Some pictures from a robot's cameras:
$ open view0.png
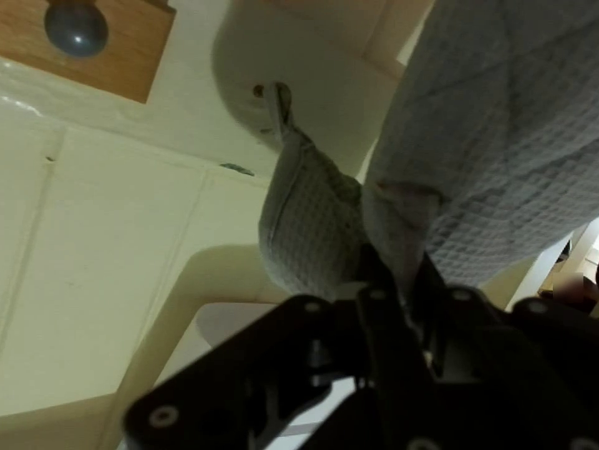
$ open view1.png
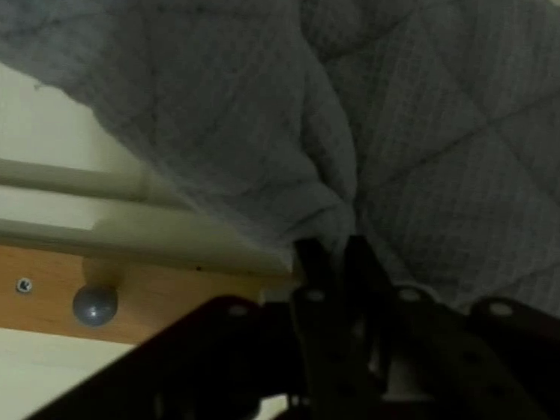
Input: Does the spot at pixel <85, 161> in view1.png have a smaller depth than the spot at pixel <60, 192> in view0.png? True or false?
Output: False
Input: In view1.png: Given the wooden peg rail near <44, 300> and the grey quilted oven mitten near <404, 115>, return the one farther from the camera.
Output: wooden peg rail
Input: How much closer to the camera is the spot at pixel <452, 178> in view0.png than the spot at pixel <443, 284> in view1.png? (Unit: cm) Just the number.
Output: 2.5
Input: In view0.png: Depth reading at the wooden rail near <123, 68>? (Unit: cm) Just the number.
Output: 19.6
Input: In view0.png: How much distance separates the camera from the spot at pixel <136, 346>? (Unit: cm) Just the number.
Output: 32.2
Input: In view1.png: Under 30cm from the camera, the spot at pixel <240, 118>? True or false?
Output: True
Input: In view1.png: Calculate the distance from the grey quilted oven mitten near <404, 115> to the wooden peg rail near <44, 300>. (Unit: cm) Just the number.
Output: 18.6
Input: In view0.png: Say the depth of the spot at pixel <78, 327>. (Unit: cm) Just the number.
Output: 28.9
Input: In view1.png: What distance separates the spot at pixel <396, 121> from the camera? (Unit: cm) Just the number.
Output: 19.1
